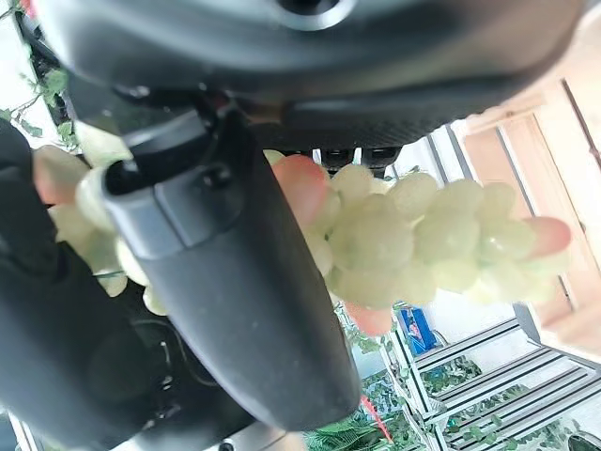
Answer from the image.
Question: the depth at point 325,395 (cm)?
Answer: 7.0

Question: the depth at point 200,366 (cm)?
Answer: 11.8

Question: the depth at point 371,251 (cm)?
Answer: 9.3

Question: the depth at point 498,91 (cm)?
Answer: 5.3

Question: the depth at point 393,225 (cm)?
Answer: 9.4

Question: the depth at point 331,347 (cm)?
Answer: 7.0

